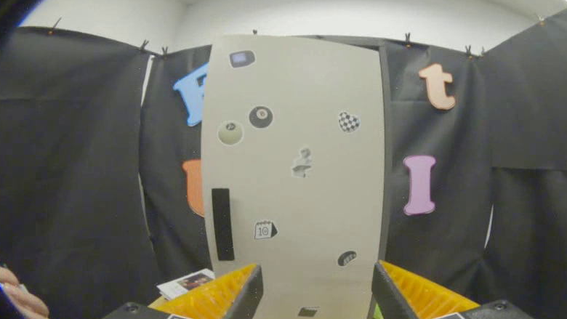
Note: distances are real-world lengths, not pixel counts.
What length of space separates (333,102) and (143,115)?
1109 mm

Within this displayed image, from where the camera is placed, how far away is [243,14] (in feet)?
4.217

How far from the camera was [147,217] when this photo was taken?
3.556ft

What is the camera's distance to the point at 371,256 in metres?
0.450

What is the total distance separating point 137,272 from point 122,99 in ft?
3.311

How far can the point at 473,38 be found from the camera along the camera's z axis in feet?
3.094

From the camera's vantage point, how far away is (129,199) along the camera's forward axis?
1004 mm

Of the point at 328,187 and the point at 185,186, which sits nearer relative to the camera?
the point at 328,187

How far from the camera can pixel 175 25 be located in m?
1.311

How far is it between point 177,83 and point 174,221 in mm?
816

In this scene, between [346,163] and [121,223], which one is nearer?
[346,163]

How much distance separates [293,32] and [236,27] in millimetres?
380

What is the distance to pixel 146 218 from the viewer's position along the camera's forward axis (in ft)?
3.550

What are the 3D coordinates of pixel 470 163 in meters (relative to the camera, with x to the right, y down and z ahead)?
(0.911, -0.005, 0.910)

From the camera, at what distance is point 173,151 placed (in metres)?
1.108

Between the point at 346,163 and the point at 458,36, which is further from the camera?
the point at 458,36

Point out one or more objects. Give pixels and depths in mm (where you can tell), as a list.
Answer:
- dark vertical handle strip [222,223]
- printed sheet [185,283]: 720 mm
- shoe cabinet [291,187]: 417 mm

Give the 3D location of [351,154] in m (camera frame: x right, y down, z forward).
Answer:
(0.129, -0.013, 0.442)
